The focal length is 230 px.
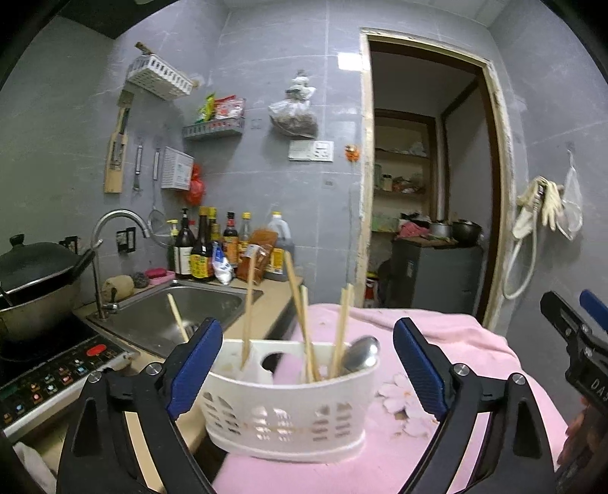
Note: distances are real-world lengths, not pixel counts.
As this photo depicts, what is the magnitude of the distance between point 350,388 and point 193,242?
785 millimetres

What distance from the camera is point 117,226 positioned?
0.567 m

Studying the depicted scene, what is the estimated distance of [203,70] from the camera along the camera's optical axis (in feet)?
2.618

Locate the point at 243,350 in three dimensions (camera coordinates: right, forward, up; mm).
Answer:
(-68, 235, -102)

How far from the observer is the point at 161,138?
27.14 inches

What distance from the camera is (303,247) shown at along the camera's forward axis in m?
0.928

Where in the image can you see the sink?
(182, 312)

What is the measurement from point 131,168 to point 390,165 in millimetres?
2130

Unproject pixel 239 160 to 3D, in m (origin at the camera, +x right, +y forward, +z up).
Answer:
(-0.278, 0.907, 0.406)

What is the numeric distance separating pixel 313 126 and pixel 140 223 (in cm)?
69.2

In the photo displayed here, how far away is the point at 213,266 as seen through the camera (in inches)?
30.55

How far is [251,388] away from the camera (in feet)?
0.537

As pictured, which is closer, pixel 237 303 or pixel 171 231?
pixel 237 303

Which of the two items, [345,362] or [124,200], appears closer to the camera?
[345,362]

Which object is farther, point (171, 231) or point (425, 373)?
point (171, 231)

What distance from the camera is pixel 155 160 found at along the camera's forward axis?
68.9 cm

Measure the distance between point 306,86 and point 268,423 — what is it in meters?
1.023

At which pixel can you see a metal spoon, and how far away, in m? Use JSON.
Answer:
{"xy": [361, 355], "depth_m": 0.200}

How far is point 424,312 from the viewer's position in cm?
54.4
